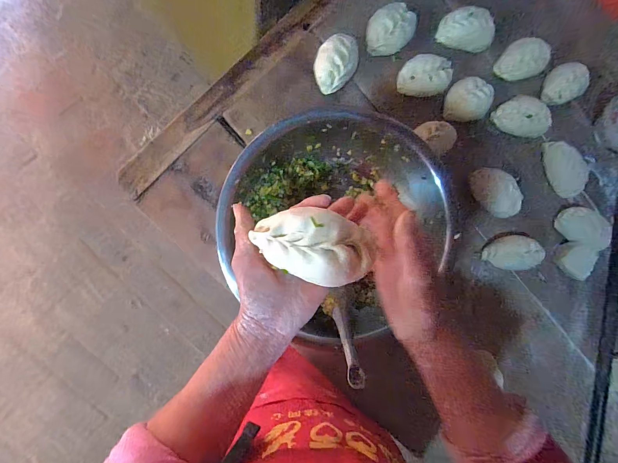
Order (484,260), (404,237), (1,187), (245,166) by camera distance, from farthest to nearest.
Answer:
(1,187) → (484,260) → (245,166) → (404,237)

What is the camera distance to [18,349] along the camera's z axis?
104.5 centimetres

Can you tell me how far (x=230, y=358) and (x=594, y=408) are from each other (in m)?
0.748

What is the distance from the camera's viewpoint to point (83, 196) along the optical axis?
3.555ft

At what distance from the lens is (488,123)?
0.585 metres

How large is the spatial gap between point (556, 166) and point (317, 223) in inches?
23.50

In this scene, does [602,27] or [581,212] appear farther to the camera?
[602,27]

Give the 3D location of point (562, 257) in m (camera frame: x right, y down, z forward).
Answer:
(0.498, 0.050, 0.607)

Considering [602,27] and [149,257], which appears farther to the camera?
[149,257]

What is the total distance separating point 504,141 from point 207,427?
65.3 centimetres

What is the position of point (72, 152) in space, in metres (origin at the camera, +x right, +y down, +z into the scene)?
(-0.825, -0.277, 1.079)

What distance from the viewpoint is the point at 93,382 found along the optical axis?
1.055 meters

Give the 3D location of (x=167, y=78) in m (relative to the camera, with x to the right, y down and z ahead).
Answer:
(-0.526, -0.566, 1.146)

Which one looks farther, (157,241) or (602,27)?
(157,241)

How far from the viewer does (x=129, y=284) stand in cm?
109.3

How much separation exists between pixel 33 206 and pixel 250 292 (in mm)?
1197

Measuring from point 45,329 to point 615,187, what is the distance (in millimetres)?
1647

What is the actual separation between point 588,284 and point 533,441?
0.531 meters

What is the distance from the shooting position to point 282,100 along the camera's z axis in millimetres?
524

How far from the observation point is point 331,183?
535 millimetres

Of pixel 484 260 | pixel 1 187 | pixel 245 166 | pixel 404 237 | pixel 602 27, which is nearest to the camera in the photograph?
pixel 404 237

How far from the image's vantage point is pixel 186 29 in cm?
113.4

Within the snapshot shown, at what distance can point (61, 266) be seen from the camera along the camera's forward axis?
1.076 meters
